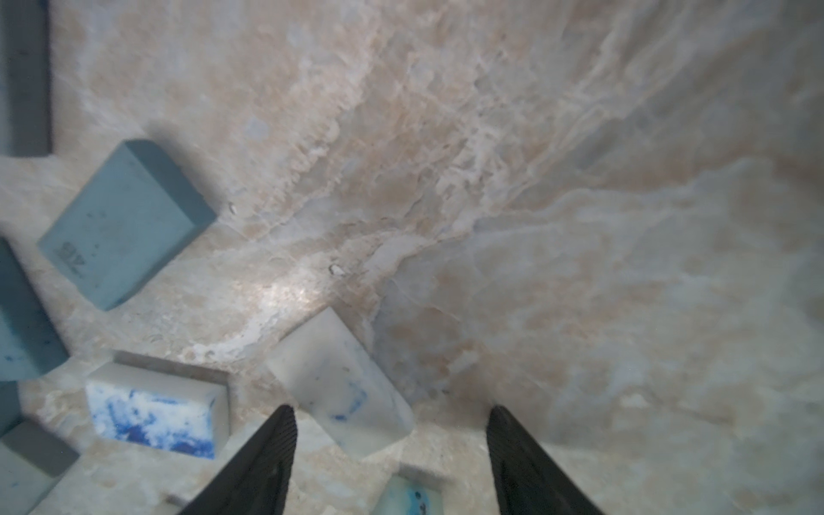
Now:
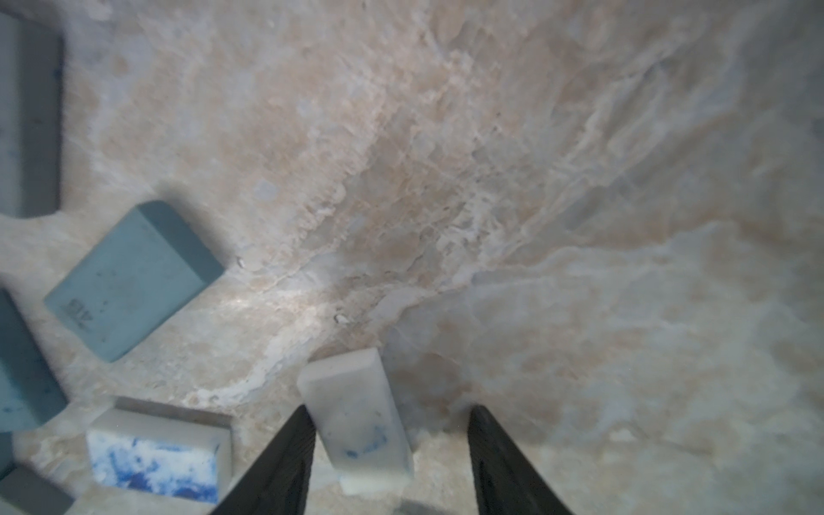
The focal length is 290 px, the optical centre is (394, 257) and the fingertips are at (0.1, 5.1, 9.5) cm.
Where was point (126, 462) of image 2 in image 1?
[124, 414]
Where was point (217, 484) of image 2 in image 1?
[213, 440]
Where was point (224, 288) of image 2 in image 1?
[216, 236]
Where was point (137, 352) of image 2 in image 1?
[133, 304]
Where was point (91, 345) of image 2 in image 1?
[85, 292]
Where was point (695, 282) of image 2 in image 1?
[720, 229]
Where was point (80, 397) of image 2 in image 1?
[80, 350]
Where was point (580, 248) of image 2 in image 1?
[592, 190]
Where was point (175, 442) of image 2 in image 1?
[171, 395]
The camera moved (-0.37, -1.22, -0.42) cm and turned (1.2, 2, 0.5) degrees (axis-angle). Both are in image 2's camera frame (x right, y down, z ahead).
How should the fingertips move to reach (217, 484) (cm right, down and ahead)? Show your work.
Same point in image 1: (213, 440)
Lens distortion: small, but non-square pixels can throw off triangulation
Depth by eye ≈ 9.9 cm
Right of the camera ≈ -6.0 cm
Down from the camera ≈ 7.3 cm
Offset = (right, down, depth) - fingertips = (-6.0, 7.3, 9.9) - (0.1, 5.1, 9.5) = (-6.1, 2.2, 0.4) cm
Between the fingers? no
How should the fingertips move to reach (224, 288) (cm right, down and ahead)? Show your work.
Same point in image 1: (216, 236)
Lens distortion: small, but non-square pixels can throw off triangulation
Depth by eye ≈ 8.8 cm
Right of the camera = (x - centre x) · depth / focal length = (224 - 394) · 8.8 / 290 = -5.2 cm
Down from the camera = (y - centre y) · depth / focal length = (288 - 257) · 8.8 / 290 = 0.9 cm
Offset = (right, down, depth) - fingertips = (-5.2, 0.9, 8.8) - (0.1, 5.1, 9.5) = (-5.3, -4.2, -0.7) cm
Between the fingers? no
